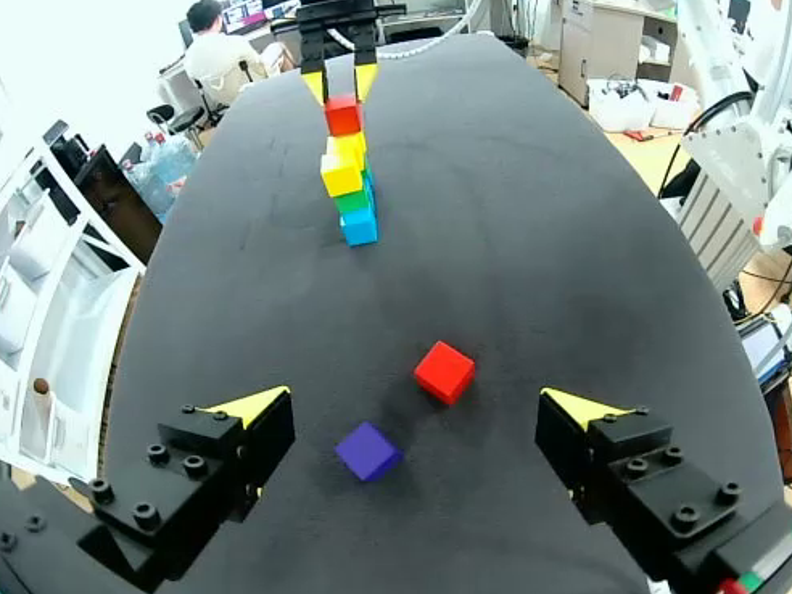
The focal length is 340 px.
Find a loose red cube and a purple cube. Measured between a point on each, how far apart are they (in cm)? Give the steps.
Loose red cube: pixel (445, 371), depth ≈ 22.5 cm
Purple cube: pixel (367, 451), depth ≈ 19.6 cm
Difference in the image plane ≈ 7.0 cm
Depth difference = 22.5 - 19.6 = 2.9 cm
Distance = √(difference in the image plane² + depth difference²) = √(7.0² + 2.9²) = 7.6 cm
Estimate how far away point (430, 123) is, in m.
0.466
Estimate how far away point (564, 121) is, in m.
0.434
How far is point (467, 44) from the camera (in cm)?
68.2
